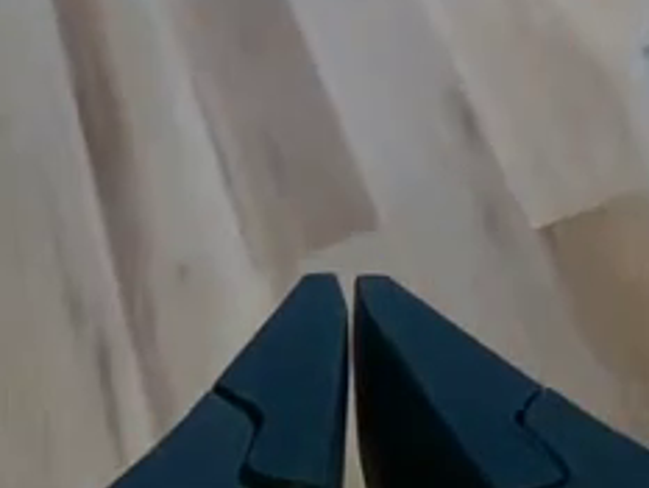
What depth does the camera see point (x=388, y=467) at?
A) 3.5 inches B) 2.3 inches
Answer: A
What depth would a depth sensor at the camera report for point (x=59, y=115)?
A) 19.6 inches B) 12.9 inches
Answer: B
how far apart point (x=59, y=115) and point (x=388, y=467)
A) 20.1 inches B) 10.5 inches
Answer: B
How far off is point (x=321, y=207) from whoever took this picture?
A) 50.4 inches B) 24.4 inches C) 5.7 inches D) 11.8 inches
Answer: D
